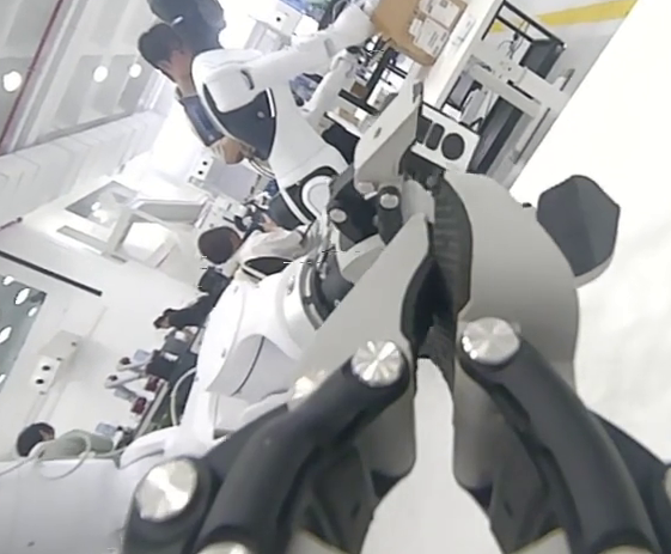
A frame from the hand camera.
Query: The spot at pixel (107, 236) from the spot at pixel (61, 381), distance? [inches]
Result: It comes to 53.5 in.
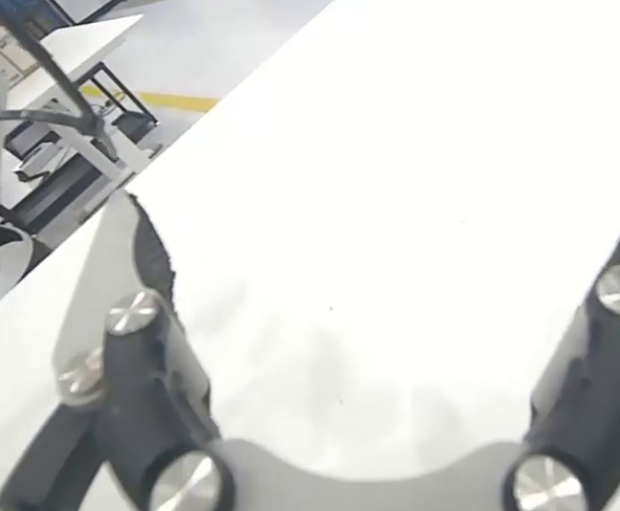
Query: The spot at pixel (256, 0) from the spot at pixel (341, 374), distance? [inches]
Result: It comes to 123.6 in.
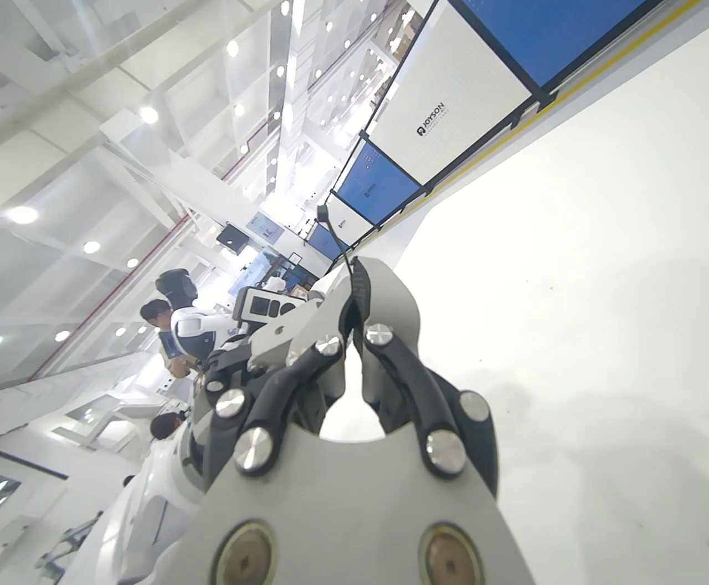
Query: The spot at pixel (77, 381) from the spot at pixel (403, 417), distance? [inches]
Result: It comes to 254.8 in.
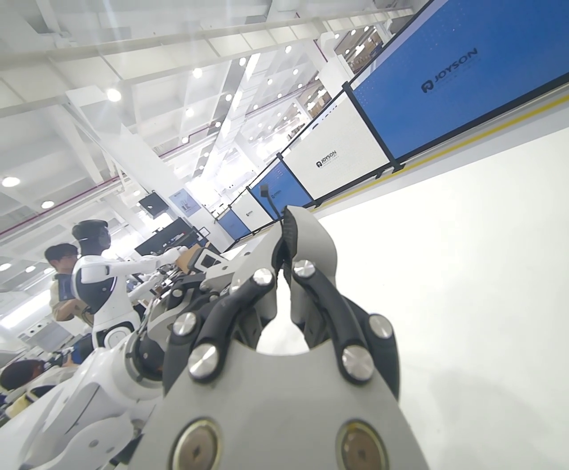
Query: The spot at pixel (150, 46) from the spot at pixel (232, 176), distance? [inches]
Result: It comes to 123.2 in.
